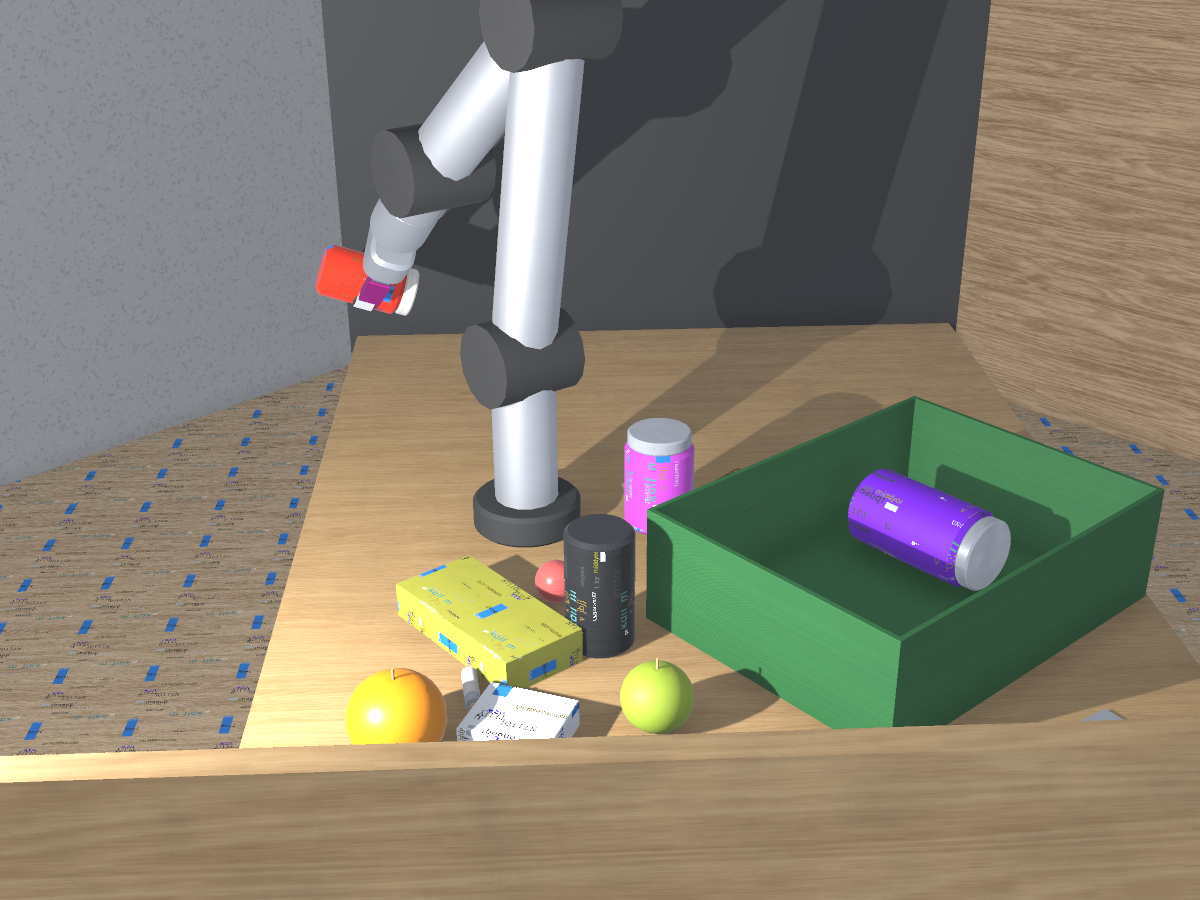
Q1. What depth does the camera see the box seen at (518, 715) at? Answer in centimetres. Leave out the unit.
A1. 124

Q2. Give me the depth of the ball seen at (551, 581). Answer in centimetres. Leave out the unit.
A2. 142

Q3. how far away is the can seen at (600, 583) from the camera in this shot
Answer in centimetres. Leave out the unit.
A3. 132

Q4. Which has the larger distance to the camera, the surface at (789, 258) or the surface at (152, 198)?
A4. surface at (152, 198)

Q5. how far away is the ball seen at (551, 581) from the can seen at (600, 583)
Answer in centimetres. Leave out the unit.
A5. 11

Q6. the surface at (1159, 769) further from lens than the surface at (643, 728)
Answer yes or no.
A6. No.

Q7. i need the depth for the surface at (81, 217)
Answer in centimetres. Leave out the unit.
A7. 366

